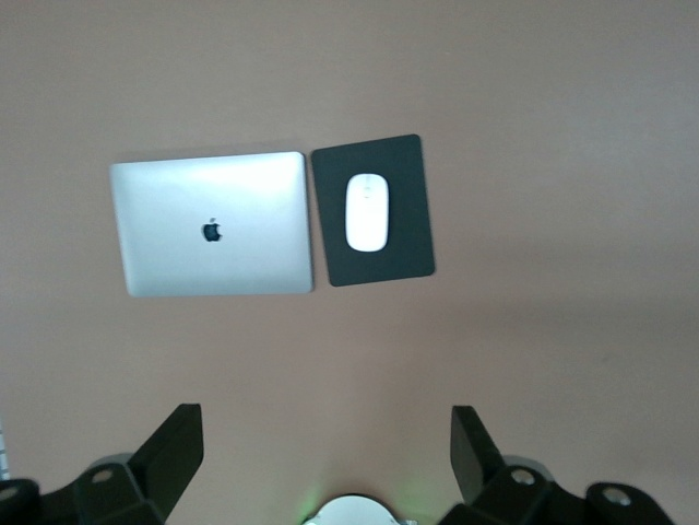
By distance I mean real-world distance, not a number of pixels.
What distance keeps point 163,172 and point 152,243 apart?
0.113 m

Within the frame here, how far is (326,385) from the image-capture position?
0.691 meters

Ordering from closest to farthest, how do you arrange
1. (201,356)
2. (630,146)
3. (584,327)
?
(630,146), (584,327), (201,356)

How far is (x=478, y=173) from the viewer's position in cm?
60.9

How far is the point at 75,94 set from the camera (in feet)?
2.103

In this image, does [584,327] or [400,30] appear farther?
[584,327]

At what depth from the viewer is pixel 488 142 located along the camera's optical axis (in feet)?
1.969

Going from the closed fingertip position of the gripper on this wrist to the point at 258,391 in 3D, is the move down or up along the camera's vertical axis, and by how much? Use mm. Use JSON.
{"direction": "down", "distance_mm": 143}

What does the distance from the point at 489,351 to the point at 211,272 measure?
45.2 cm

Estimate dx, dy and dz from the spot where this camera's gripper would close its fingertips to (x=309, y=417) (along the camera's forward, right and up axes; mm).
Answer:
(539, -62, -187)

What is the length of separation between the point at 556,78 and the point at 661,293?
0.347 metres

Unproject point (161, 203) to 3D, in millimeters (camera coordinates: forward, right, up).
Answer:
(651, -297, 98)

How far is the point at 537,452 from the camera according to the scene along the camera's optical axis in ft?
2.227

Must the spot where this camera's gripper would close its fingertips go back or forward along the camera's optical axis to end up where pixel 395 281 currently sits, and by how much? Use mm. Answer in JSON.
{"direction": "forward", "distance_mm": 485}

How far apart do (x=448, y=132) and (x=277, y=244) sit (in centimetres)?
29.9

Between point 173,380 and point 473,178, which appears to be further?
point 173,380

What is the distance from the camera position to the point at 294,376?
69.3 centimetres

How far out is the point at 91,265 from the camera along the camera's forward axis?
0.689m

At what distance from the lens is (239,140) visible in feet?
2.071

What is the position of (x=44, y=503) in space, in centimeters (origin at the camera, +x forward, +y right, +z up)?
(10.1, -7.4, -5.6)

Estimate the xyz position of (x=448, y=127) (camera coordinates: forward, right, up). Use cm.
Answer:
(60.1, 13.6, 19.9)

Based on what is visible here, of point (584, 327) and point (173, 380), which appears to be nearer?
point (584, 327)

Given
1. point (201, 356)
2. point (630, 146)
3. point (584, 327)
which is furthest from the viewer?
point (201, 356)

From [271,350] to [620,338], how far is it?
1.772 ft

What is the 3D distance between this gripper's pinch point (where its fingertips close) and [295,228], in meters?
0.495

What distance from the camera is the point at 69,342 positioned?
719mm

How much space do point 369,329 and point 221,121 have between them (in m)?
0.387
